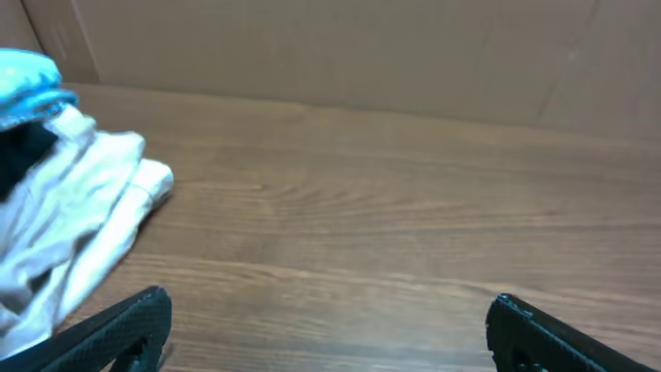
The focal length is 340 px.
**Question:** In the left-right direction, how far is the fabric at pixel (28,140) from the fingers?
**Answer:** left by 24.8 cm

